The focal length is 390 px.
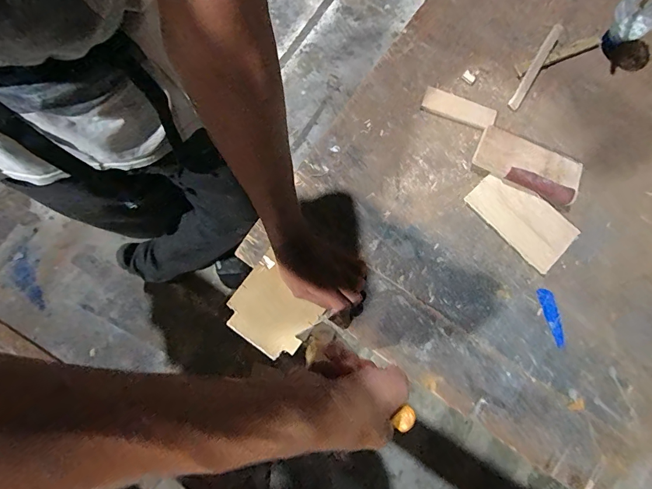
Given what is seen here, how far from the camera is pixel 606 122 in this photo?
58.8cm

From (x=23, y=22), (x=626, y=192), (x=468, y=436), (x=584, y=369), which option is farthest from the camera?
(x=468, y=436)

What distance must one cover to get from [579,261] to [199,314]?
109.7 centimetres

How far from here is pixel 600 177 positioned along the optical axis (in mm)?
561

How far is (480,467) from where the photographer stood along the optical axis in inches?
47.08

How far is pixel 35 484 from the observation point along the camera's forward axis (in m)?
0.172

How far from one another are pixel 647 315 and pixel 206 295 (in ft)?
3.771

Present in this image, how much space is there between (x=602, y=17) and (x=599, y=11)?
1.2 cm

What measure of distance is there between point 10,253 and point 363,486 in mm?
1387

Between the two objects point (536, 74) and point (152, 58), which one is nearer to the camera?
point (152, 58)

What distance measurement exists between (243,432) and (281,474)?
1168 millimetres

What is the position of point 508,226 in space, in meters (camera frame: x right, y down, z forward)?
(0.260, -0.026, 0.544)

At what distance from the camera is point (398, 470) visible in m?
1.196

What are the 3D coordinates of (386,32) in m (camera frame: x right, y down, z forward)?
(0.236, -0.823, 1.488)

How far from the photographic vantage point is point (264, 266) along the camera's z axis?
0.540m

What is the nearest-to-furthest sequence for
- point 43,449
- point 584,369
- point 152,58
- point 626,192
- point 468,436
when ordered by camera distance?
point 43,449
point 152,58
point 584,369
point 626,192
point 468,436

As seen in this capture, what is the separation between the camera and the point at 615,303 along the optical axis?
20.86 inches

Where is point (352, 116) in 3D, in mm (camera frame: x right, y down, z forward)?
(40, -195, 586)

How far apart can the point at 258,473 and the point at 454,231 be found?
103.9cm

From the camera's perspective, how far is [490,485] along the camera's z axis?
117.8 centimetres

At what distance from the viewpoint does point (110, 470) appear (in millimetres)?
187

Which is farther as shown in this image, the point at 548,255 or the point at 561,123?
the point at 561,123
